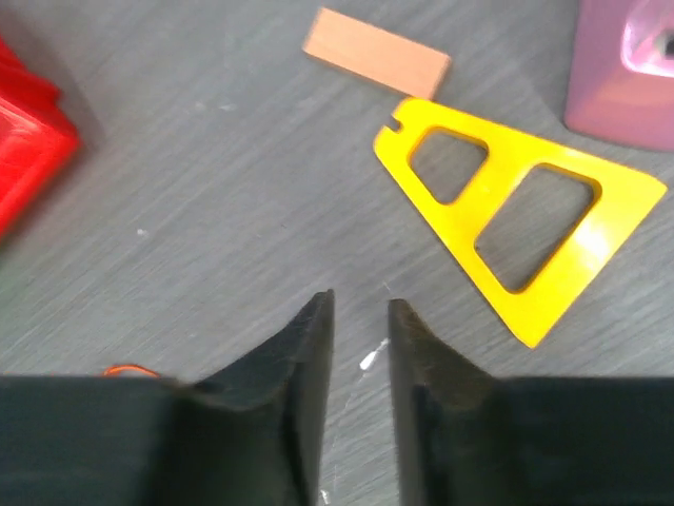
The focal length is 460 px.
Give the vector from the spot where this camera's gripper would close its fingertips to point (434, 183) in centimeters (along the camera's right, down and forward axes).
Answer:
(4.4, -5.4, 8.7)

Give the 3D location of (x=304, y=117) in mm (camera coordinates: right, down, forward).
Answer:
(-18, -76, 259)

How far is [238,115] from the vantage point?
27.1 cm

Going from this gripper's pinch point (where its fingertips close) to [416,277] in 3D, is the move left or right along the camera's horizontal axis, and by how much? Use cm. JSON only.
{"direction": "right", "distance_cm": 3.5}

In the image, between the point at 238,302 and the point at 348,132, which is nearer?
the point at 348,132

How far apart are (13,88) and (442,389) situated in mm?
305

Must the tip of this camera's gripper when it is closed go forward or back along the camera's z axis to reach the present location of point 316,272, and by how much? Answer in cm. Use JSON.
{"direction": "forward", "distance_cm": 10.9}

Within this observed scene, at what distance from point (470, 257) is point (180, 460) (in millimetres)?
193

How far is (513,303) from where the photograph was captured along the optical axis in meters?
0.212

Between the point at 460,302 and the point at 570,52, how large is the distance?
0.445 feet

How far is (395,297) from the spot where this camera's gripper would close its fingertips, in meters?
0.099

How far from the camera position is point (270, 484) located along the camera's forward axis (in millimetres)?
65

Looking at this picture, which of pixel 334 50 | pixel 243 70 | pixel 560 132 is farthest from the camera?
pixel 243 70

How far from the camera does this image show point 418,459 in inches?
2.78

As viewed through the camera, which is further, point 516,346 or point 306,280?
point 306,280

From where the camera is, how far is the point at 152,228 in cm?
29.1

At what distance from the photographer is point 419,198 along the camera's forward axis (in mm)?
225

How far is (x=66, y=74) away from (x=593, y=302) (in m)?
0.347

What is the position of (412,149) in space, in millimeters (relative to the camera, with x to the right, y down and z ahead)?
(38, -52, 228)

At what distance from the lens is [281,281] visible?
265mm

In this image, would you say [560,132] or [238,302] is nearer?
[560,132]

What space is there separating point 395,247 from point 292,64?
11.9 cm

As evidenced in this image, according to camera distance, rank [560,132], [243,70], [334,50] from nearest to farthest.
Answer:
1. [560,132]
2. [334,50]
3. [243,70]

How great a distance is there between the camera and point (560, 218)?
0.714 ft

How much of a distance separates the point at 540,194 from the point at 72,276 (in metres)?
0.294

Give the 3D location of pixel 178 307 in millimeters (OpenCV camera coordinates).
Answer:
(-97, 33, 286)

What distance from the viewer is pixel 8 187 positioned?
278mm
